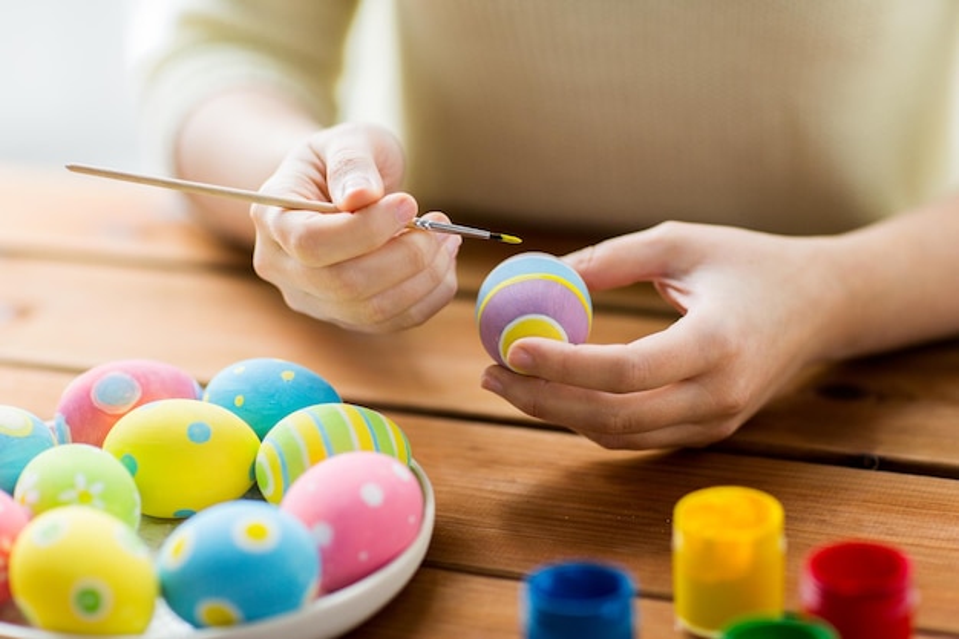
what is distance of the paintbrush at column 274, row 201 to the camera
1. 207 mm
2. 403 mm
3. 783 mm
3. 783 mm

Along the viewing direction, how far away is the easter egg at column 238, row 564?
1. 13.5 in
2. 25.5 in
2. 25.5 in

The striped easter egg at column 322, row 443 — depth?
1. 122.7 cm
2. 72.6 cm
2. 72.6 cm

